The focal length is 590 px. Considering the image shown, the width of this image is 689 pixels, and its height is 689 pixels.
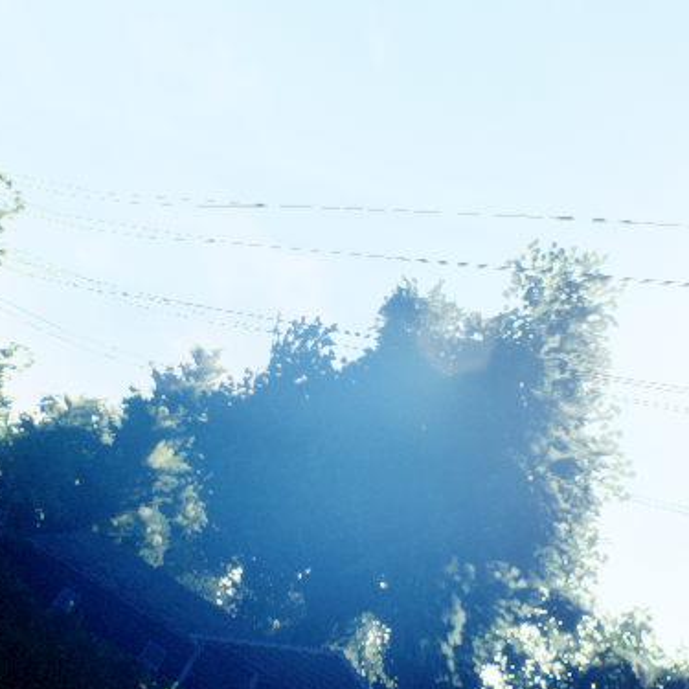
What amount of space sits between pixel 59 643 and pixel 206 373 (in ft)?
121

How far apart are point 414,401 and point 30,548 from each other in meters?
31.0

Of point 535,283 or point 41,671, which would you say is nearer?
point 41,671

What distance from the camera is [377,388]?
1167 inches

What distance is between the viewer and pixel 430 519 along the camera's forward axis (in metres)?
26.4

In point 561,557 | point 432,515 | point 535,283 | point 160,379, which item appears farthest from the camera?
point 160,379

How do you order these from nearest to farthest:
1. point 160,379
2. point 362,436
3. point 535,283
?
point 362,436, point 535,283, point 160,379

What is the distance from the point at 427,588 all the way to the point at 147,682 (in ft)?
47.3

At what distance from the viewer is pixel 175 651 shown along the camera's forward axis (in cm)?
2758

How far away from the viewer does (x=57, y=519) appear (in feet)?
136

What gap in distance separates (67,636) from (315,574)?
17534 mm

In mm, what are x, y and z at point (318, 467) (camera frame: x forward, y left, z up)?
(36955, 1585, -7822)

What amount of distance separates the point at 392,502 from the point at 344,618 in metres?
7.87

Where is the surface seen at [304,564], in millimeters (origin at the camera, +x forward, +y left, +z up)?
(31214, 2114, -11746)

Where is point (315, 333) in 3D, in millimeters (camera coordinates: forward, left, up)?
(28909, 1424, 462)

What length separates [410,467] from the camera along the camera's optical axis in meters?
28.0

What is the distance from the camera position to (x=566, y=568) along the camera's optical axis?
1664 inches

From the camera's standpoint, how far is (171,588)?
32088mm

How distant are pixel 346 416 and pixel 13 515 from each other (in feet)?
87.8

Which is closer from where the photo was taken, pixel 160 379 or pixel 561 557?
pixel 561 557

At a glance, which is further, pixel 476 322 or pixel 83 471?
pixel 83 471

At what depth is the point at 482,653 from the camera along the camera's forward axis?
29.6m

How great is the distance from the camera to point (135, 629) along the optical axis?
2793 cm
